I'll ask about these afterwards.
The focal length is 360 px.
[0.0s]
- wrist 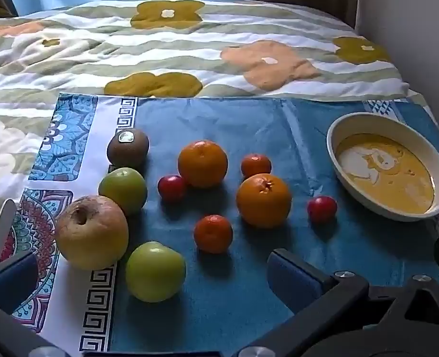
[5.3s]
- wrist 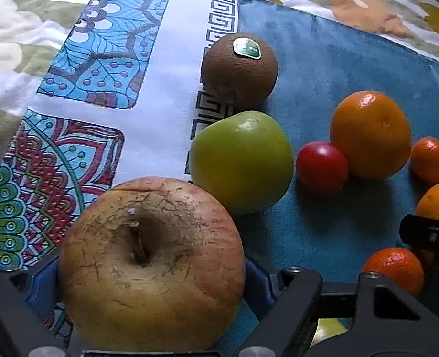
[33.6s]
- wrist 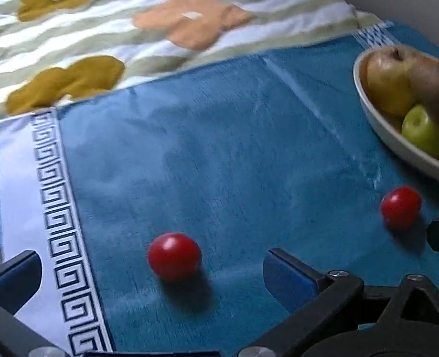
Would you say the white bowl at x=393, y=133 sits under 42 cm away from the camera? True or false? true
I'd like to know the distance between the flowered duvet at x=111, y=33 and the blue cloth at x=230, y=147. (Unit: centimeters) around 62.0 cm
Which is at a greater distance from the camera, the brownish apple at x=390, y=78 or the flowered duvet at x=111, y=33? the flowered duvet
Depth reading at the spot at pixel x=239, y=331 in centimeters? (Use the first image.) around 31.3 cm
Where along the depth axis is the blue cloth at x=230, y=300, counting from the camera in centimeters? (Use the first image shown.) around 33.5 cm
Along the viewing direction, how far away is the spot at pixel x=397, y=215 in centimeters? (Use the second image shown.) around 22.8 cm
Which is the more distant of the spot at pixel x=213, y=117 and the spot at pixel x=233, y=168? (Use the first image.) the spot at pixel x=213, y=117
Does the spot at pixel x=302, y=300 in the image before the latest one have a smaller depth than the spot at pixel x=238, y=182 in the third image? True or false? true
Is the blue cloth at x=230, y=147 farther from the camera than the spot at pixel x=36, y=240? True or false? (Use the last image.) true
